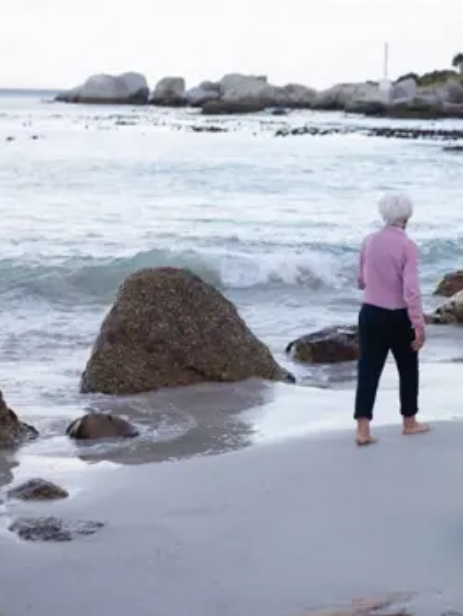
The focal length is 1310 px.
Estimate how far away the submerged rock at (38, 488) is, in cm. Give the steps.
Edge pixels: (7, 491), (67, 491)
Real size ≈ 29.8 cm
Size in the image = 67 - 7 = 60 px
Depth = focal length × real size / size in the image = 1310 × 29.8 / 60 = 650.6 cm
